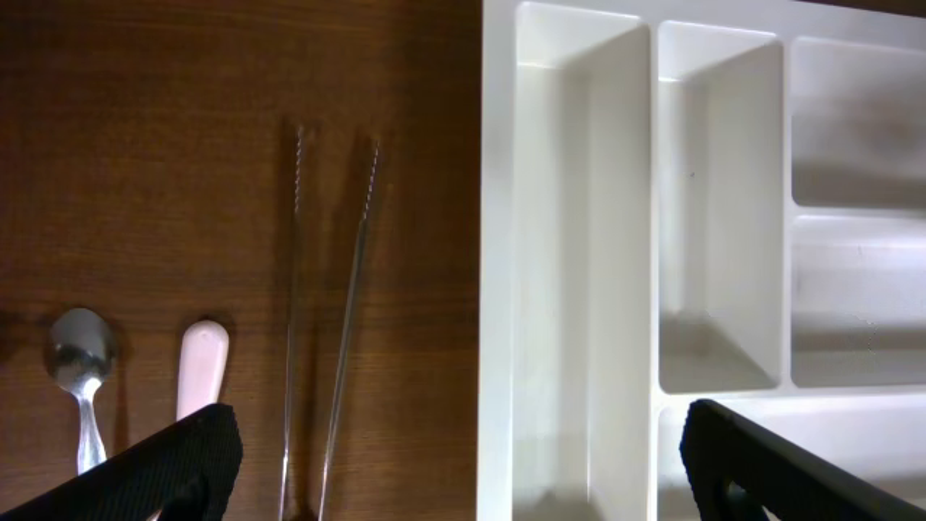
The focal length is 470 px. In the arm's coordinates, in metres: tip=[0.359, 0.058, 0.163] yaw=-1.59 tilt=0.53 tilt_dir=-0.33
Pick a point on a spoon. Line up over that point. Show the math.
Spoon: at (81, 352)
Spot straight below the gripper: (409, 335)
Gap right in the picture ≈ -0.162 m
Gap up in the picture ≈ -0.006 m
Picture right, in the arm's axes = (cos(yaw), sin(yaw)) = (cos(-1.59), sin(-1.59)) = (-0.019, -1.000)
Picture up, in the arm's axes = (-sin(yaw), cos(yaw)) = (1.000, -0.019)
Move = gap right × picture right + gap up × picture up = -0.162 × (-0.019, -1.000) + (-0.006) × (1.000, -0.019) = (-0.003, 0.162) m
New position = tip + move = (0.359, 0.058) + (-0.003, 0.162) = (0.356, 0.220) m
Length of the move = √((-0.003)² + 0.162²) = 0.162 m
Lined up already (within 0.02 m)? 0.162 ≥ 0.02, so no
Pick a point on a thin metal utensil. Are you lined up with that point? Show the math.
Thin metal utensil: at (371, 187)
Spot straight below the gripper: (409, 335)
Gap right in the picture ≈ -0.023 m
Gap up in the picture ≈ 0.083 m
Picture right, in the arm's axes = (cos(yaw), sin(yaw)) = (cos(-1.59), sin(-1.59)) = (-0.019, -1.000)
Picture up, in the arm's axes = (-sin(yaw), cos(yaw)) = (1.000, -0.019)
Move = gap right × picture right + gap up × picture up = -0.023 × (-0.019, -1.000) + 0.083 × (1.000, -0.019) = (0.083, 0.021) m
New position = tip + move = (0.359, 0.058) + (0.083, 0.021) = (0.442, 0.079) m
Length of the move = √(0.083² + 0.021²) = 0.086 m
Lined up (within 0.02 m)? 0.086 ≥ 0.02, so no
